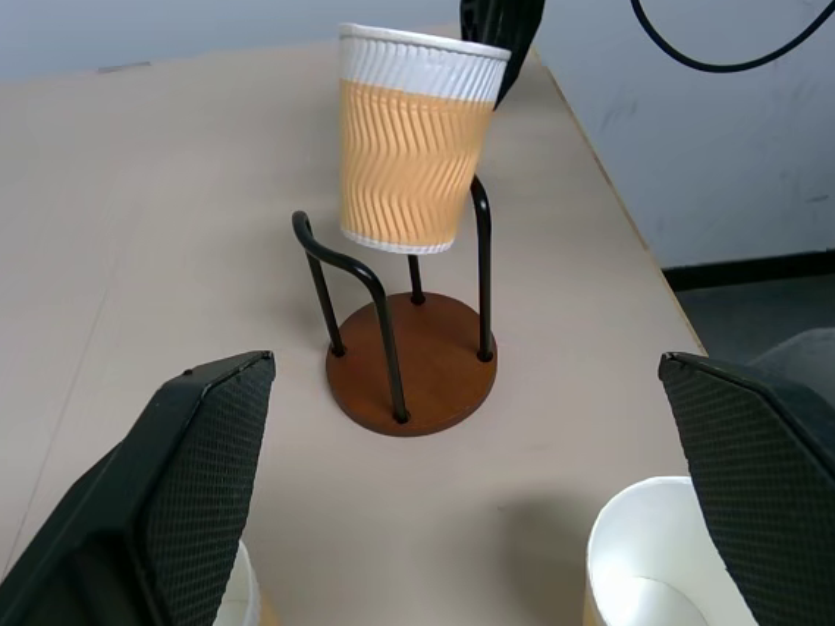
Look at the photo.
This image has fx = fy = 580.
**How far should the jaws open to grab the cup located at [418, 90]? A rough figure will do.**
6 cm

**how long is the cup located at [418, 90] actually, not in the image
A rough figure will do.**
9 cm

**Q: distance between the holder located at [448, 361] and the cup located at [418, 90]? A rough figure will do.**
15 cm

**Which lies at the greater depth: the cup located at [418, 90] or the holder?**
The holder

